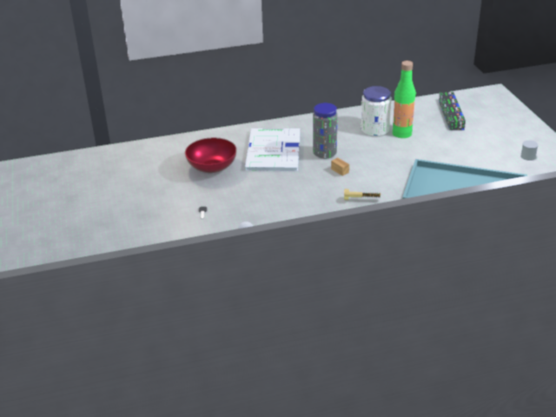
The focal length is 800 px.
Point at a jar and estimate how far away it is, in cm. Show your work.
Pixel: (325, 130)
Edge pixels: (325, 103), (325, 158)
Size in pixels = 158 - 103 = 55 px
Real size ~ 15.8 cm
Depth = focal length * real size / size in pixels = 800 * 15.8 / 55 = 229.8 cm
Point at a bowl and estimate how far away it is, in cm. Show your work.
Pixel: (211, 154)
Edge pixels: (185, 155), (235, 155)
Size in pixels = 235 - 185 = 50 px
Real size ~ 14.4 cm
Depth = focal length * real size / size in pixels = 800 * 14.4 / 50 = 230.4 cm
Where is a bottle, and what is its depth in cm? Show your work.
Pixel: (404, 103)
Edge pixels: (402, 138), (407, 60)
Size in pixels = sqrt((407 - 402)**2 + (138 - 60)**2) = 78 px
Real size ~ 23.6 cm
Depth = focal length * real size / size in pixels = 800 * 23.6 / 78 = 242.1 cm
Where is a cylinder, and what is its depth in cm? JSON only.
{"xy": [529, 150], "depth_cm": 226.6}
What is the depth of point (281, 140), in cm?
238.7
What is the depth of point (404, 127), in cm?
238.0
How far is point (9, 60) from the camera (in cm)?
497.3
